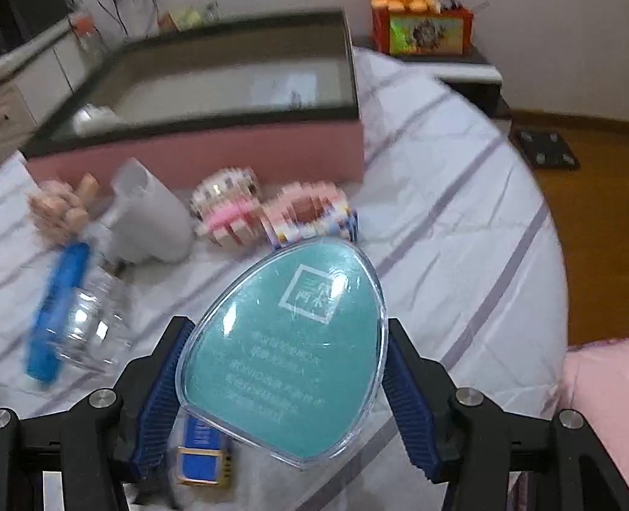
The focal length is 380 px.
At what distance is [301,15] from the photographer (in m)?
0.361

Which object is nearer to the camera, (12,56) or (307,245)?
(307,245)

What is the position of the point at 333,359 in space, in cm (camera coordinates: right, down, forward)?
(0.5, 2.7, 9.5)

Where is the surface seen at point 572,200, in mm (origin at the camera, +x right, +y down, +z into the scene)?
(979, -187, 1160)

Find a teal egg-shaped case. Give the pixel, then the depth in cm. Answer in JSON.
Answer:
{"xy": [286, 356], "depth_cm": 9.5}

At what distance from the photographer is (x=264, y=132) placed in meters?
0.228

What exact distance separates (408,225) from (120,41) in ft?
4.918

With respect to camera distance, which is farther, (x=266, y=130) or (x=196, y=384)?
(x=266, y=130)

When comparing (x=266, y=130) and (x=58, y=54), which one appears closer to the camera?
(x=266, y=130)

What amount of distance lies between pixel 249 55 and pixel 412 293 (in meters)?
0.349

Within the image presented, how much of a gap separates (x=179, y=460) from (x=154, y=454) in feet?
0.254

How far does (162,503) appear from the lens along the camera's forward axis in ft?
0.426

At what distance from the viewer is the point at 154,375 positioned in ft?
0.268

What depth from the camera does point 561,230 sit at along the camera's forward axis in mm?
1083

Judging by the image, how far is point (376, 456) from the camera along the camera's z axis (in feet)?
0.460

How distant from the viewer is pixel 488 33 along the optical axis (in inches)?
46.31

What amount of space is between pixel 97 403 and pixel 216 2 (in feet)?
4.699

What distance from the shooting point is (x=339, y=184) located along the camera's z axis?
249mm
